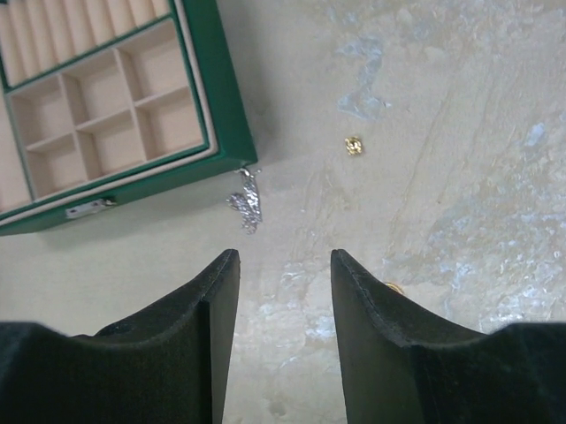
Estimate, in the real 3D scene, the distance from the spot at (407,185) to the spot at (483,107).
2.7 inches

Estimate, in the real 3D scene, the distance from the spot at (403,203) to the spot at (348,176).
1.7 inches

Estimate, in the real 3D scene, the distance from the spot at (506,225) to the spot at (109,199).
10.6 inches

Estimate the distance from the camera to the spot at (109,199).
10.6 inches

